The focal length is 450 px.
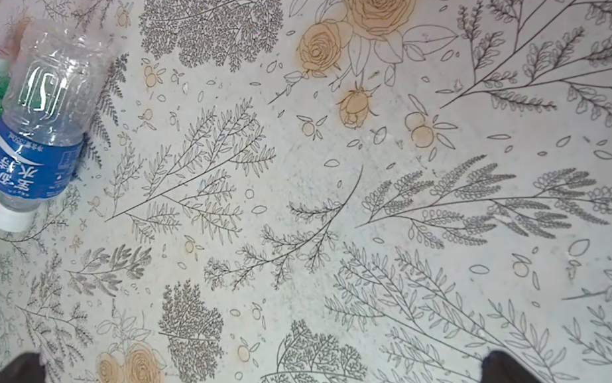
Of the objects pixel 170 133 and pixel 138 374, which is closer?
pixel 170 133

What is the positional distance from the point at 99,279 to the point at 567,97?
1.103ft

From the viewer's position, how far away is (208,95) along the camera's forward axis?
29.1cm

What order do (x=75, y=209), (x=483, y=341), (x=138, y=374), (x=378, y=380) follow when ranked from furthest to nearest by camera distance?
(x=75, y=209), (x=138, y=374), (x=378, y=380), (x=483, y=341)

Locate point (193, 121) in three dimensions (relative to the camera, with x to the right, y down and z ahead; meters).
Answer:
(-0.078, -0.046, 0.299)

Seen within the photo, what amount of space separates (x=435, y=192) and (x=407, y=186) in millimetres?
14

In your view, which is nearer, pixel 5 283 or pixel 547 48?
pixel 547 48

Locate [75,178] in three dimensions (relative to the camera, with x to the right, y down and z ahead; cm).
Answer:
(-19.9, -1.1, 36.8)

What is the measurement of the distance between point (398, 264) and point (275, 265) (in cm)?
7.4

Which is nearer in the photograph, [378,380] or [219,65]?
[378,380]

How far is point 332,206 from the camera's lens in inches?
9.87

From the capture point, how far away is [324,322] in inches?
10.16

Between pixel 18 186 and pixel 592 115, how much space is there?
0.35 metres

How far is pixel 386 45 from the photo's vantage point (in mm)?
230

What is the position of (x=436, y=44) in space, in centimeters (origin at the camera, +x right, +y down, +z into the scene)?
(6.3, -6.8, 21.8)

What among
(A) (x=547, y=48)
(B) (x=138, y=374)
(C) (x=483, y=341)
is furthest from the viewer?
(B) (x=138, y=374)

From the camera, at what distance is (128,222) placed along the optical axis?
33.7 centimetres

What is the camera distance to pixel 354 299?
0.25 m

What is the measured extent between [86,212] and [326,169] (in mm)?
227

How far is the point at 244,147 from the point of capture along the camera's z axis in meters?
0.28

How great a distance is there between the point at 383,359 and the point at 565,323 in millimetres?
84

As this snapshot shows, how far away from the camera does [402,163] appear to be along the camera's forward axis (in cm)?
23.1

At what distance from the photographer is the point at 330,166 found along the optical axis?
250 mm
